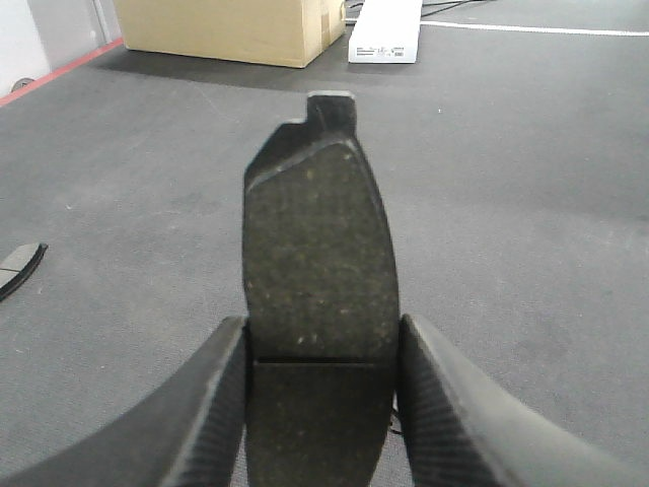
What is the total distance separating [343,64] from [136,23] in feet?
1.54

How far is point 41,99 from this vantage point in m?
0.96

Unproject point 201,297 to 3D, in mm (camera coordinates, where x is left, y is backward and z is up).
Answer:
(129, -521, -73)

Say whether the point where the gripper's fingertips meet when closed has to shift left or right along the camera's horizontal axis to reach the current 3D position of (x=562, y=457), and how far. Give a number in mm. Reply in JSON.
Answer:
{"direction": "right", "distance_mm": 32}

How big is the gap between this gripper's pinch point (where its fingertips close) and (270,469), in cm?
3.4

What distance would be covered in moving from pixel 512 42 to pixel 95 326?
1.00m

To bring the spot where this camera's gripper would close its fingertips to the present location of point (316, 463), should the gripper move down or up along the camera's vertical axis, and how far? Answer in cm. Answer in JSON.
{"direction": "down", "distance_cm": 2.8}

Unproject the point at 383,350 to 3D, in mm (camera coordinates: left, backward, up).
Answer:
(-14, -118, -29)

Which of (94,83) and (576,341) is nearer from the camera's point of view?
(576,341)

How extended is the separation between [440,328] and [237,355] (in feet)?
1.29

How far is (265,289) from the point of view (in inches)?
4.48

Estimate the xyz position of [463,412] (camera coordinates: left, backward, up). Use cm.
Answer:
(-2.2, -8.1, -3.0)

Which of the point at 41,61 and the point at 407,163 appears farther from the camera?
the point at 41,61

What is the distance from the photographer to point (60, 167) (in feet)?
2.46

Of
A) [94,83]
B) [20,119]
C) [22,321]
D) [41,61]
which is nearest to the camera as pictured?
[22,321]

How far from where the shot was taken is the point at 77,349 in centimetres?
47.6

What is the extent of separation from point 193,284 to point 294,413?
17.31 inches

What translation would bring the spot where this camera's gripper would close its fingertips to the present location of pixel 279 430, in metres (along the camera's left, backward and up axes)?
(0.011, 0.000, -0.019)

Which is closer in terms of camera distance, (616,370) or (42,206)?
(616,370)

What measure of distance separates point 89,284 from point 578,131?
2.321 ft

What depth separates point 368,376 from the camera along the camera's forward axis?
0.289 ft

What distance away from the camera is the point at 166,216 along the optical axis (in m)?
0.64

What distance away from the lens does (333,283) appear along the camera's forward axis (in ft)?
0.37

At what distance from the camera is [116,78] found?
103.2 cm

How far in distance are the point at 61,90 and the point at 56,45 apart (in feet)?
0.66

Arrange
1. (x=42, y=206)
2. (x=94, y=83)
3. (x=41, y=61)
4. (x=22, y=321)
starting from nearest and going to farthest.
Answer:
(x=22, y=321) → (x=42, y=206) → (x=94, y=83) → (x=41, y=61)

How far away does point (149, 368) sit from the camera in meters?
0.46
